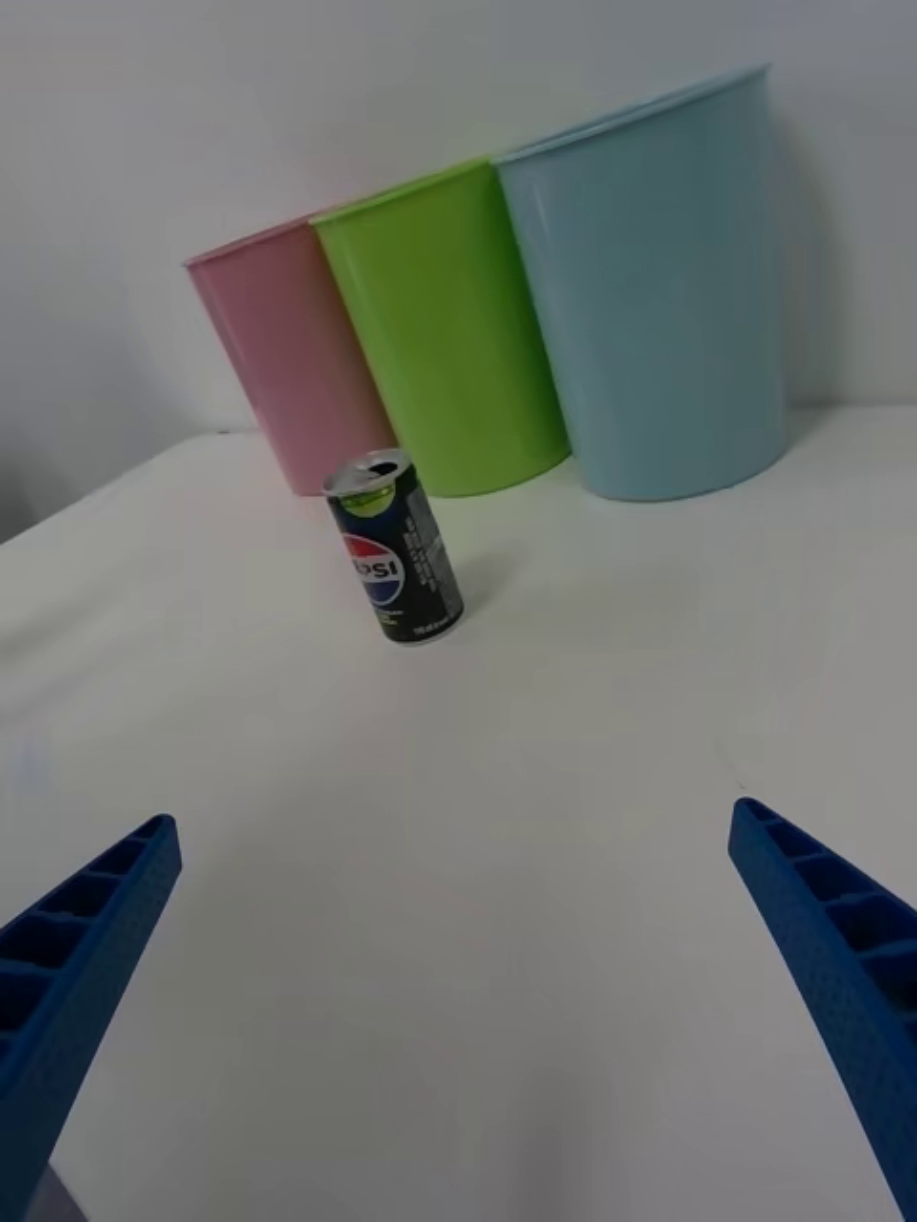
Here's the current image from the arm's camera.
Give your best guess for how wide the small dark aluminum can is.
5.2 cm
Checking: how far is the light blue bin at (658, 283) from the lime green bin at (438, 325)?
16.3 cm
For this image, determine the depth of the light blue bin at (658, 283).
42.4 cm
